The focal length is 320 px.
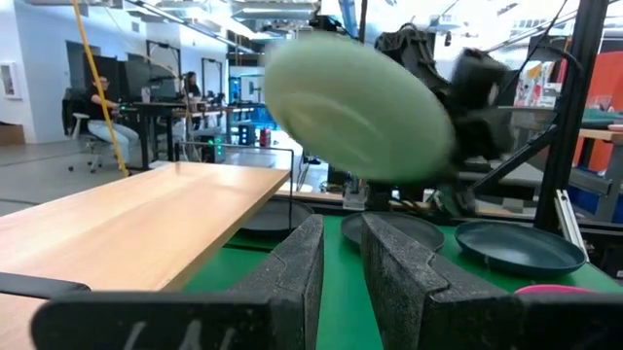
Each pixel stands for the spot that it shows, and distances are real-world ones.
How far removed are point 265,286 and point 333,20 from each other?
112.8 centimetres

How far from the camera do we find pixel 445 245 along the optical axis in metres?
0.60

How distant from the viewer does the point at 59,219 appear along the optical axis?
29.6 centimetres

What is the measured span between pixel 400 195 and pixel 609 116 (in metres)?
2.24

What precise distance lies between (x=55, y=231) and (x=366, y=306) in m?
0.35

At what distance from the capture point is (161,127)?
166.13 inches

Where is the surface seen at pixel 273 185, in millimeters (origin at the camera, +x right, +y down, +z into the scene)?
(-56, 11, 430)

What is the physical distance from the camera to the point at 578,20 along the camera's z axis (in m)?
0.60

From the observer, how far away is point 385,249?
7.8 centimetres

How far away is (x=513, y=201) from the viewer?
0.91 m

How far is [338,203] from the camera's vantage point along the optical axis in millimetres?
785

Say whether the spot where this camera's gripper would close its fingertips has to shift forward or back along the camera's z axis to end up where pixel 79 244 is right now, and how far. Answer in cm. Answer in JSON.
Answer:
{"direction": "forward", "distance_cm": 14.6}

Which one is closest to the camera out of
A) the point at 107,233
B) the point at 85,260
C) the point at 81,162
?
the point at 85,260

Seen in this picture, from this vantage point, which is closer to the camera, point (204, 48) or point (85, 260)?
point (85, 260)

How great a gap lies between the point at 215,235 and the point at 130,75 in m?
4.34

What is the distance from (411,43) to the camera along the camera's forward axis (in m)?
0.57

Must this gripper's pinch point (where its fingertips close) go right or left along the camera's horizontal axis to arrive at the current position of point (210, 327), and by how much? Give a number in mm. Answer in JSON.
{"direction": "left", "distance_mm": 22}

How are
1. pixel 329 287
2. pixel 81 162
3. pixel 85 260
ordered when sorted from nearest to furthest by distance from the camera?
pixel 85 260 → pixel 329 287 → pixel 81 162

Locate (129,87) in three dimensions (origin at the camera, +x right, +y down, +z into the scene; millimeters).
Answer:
(-2220, -1092, 3765)

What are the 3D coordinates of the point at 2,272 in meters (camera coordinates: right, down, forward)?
(-0.209, 0.064, 0.209)

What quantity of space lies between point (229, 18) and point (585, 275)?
5859 mm

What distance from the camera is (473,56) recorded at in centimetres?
40.2

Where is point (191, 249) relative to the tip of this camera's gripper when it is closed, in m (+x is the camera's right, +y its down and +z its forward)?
(-0.110, 0.040, 0.146)

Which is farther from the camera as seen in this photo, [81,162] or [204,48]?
[204,48]

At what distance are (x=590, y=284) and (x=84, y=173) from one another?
188.53 inches

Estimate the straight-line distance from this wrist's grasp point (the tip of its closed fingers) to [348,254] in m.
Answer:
0.46

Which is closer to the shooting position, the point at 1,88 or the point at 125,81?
the point at 125,81
